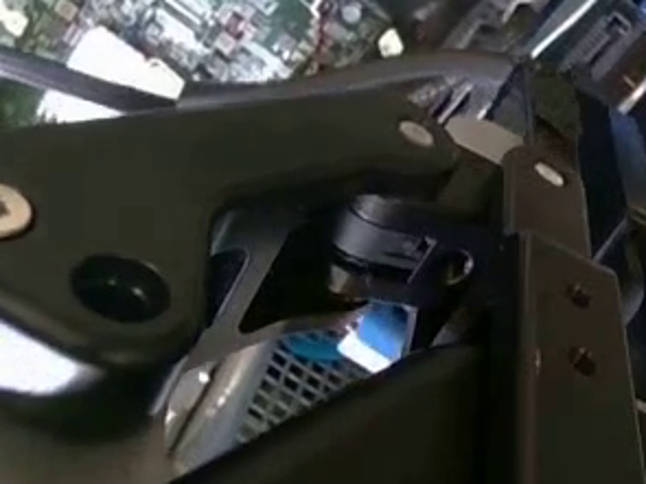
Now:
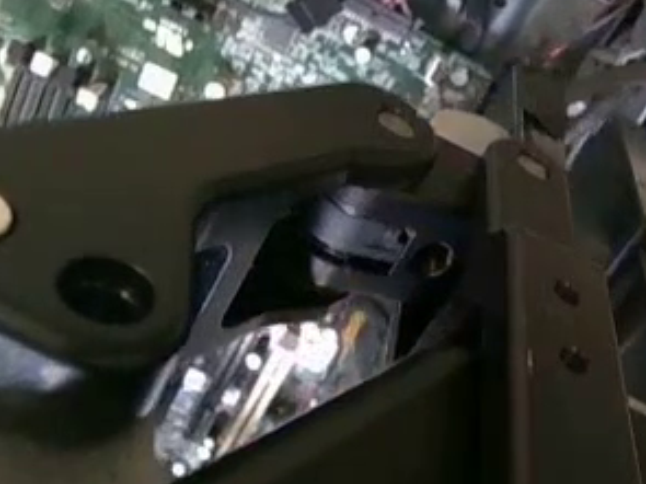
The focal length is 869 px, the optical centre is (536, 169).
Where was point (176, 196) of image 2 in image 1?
on the gripper
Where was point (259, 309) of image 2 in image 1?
on the gripper
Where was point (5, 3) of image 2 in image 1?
out of view
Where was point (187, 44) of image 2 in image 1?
out of view
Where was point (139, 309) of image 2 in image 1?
on the gripper
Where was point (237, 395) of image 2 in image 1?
hidden
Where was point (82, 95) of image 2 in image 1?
out of view
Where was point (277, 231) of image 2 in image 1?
on the gripper
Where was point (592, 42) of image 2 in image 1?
out of view
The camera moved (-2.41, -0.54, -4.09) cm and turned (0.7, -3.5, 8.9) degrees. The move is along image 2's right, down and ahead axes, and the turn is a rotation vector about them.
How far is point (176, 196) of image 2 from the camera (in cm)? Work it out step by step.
In image 1: it moves with the camera, so can't triangulate
Estimated depth ≈ 7.9 cm
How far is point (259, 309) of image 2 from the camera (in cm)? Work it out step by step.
In image 1: it moves with the camera, so can't triangulate
Estimated depth ≈ 9.7 cm
